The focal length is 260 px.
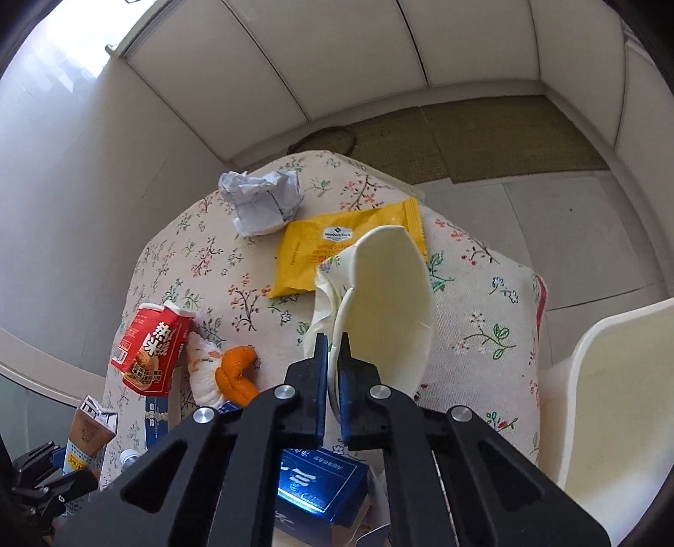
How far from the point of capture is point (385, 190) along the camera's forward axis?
0.225 metres

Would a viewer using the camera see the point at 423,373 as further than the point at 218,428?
Yes

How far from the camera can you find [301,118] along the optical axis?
2.411ft

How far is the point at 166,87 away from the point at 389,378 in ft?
3.303

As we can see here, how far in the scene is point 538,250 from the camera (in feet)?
1.190

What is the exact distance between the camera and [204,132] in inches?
29.93

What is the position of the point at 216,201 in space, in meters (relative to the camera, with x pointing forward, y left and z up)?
(0.336, 0.166, 0.110)

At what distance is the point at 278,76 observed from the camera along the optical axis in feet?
1.925

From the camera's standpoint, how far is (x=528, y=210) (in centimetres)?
39.9

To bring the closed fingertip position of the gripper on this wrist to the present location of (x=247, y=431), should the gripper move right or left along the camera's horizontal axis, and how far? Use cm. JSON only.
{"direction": "left", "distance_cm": 2.4}

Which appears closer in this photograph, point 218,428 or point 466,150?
point 218,428

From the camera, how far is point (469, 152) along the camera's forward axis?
1.708 feet

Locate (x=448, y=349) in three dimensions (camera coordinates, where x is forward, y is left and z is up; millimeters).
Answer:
(144, -71, -44)

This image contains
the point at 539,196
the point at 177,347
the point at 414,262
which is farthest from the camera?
the point at 539,196

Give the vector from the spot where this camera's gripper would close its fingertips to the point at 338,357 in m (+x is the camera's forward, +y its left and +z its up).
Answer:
(-0.029, -0.001, 0.005)

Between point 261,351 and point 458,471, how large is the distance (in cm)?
17.8

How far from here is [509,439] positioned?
0.100m

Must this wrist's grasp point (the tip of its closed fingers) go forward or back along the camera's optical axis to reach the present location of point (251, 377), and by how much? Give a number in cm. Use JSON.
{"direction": "forward", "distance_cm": 6.6}

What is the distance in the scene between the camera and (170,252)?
1.136 ft

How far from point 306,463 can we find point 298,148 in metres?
0.917

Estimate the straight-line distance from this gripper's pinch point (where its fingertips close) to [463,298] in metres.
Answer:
0.092

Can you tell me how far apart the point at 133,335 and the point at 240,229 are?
16.7 cm

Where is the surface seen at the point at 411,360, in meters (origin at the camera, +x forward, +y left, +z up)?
(0.133, -0.043, -0.045)

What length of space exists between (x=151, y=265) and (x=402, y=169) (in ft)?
1.934

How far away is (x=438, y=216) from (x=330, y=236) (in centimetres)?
9.2

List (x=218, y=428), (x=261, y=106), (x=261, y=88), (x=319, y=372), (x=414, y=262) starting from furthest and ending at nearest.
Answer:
1. (x=261, y=106)
2. (x=261, y=88)
3. (x=414, y=262)
4. (x=319, y=372)
5. (x=218, y=428)

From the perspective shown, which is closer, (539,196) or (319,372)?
(319,372)
